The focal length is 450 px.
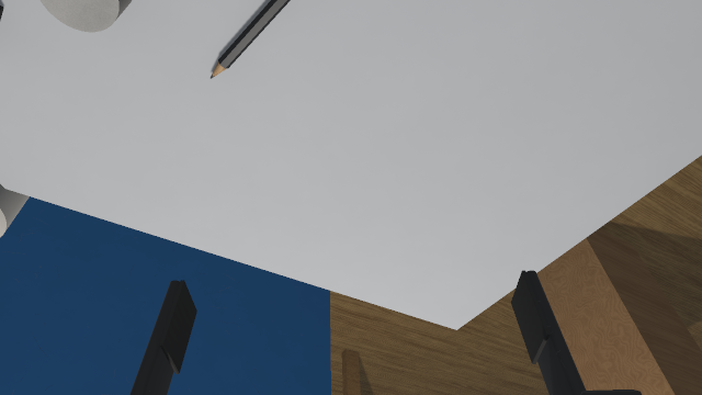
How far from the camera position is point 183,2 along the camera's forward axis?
0.947 ft

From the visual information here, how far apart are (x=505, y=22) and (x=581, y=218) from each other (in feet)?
0.773

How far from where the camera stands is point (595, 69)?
0.335 metres

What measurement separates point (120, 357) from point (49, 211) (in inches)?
11.41

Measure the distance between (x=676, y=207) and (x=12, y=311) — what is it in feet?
6.599

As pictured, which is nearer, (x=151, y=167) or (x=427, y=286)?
(x=151, y=167)

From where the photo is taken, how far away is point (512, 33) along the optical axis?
0.313 meters

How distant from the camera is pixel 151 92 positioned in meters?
0.331

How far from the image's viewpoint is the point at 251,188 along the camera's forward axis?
0.400 meters

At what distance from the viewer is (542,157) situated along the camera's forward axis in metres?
0.391

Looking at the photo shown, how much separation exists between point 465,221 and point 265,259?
20.8 centimetres

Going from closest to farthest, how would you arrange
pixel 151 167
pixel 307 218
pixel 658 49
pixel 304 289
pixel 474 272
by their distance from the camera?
1. pixel 658 49
2. pixel 151 167
3. pixel 307 218
4. pixel 474 272
5. pixel 304 289

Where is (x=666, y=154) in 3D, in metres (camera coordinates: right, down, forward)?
(0.278, -0.038, 0.395)

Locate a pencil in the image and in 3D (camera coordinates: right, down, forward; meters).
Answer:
(249, 35), at (-0.067, -0.107, 0.297)

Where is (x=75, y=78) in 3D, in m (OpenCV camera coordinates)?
(-0.198, -0.085, 0.321)

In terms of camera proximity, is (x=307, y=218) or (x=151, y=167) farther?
(x=307, y=218)

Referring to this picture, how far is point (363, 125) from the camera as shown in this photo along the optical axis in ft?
1.180

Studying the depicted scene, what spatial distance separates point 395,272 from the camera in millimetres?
495
